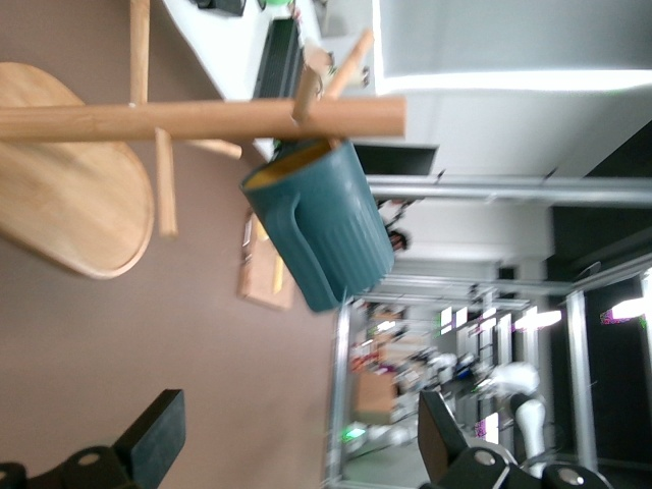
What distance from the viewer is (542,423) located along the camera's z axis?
110.4cm

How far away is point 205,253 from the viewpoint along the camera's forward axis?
0.607 metres

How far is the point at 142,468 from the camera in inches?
4.53

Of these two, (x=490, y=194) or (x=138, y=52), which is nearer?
(x=138, y=52)

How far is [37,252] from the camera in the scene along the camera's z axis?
0.316m

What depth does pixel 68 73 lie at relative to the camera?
341 mm

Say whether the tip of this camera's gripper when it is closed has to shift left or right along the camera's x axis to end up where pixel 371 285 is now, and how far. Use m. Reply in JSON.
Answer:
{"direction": "right", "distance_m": 0.036}

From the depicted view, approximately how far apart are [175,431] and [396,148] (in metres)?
1.272

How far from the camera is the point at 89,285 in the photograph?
37.4 cm

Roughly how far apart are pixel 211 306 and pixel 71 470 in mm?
550

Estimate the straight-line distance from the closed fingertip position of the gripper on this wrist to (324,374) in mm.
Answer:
1680

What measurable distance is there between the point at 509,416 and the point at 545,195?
2.268 ft

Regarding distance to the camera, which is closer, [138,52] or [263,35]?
[138,52]

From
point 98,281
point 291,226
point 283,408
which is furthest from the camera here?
point 283,408

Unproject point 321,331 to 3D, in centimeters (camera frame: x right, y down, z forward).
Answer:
(-3.3, 34.9, 166.5)

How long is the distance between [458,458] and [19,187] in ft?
1.128

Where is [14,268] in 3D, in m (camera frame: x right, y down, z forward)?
(-0.240, 0.015, 0.299)

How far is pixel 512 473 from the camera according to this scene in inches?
3.94

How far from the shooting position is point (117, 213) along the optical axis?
39.8 centimetres

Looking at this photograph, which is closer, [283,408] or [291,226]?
[291,226]

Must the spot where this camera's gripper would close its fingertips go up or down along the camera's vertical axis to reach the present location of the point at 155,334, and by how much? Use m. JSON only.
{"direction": "down", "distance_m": 0.043}

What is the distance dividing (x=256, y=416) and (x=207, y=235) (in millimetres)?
470

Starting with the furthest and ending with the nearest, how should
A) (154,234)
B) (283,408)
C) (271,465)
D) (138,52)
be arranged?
(283,408) > (271,465) > (154,234) > (138,52)

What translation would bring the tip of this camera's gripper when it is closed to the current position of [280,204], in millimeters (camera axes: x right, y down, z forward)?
(-16, -86, 47)

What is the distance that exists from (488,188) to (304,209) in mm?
725

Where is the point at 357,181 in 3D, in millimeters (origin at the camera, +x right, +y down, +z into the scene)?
(16, -38, 225)

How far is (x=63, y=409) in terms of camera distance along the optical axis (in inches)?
13.72
